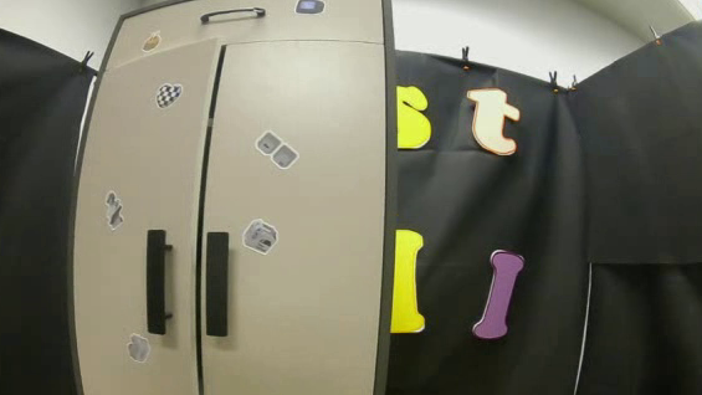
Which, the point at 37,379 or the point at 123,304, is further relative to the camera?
the point at 37,379

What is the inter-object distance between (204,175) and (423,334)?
0.785 m

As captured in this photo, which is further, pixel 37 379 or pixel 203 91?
pixel 37 379

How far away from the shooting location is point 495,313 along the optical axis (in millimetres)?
1010

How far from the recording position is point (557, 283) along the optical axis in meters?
1.037

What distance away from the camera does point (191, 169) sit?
1.756 feet

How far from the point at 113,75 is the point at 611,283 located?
1.453m

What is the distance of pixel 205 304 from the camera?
0.479 m

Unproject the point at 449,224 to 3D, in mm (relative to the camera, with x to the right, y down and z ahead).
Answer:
(284, 76, 1077)

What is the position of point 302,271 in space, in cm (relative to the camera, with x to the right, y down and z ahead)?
(-6.3, 10.9, 48.0)

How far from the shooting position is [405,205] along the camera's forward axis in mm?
1095

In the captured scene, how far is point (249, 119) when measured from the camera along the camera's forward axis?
0.543 m

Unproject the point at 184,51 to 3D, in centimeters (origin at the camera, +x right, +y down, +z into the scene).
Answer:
(-28.5, -34.6, 59.3)

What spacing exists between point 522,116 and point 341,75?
0.907 m

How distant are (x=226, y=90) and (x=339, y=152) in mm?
228

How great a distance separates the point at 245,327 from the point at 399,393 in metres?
0.698

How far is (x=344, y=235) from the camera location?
0.495 metres

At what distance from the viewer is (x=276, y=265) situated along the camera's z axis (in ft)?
1.590

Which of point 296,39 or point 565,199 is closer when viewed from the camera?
point 296,39

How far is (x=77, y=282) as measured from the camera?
0.502m

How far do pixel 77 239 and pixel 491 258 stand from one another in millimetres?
1047
